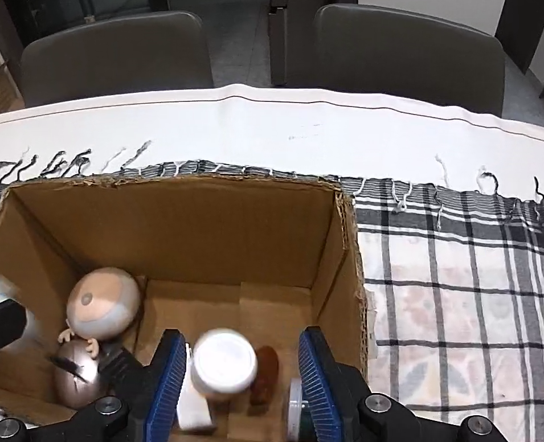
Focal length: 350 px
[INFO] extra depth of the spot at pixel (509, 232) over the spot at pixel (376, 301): 4.8 centimetres
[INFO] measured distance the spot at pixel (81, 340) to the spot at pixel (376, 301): 27.0 centimetres
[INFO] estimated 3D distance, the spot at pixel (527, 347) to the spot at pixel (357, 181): 27.2 centimetres
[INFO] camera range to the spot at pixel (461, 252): 34.8 centimetres
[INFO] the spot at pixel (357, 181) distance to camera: 40.1 centimetres
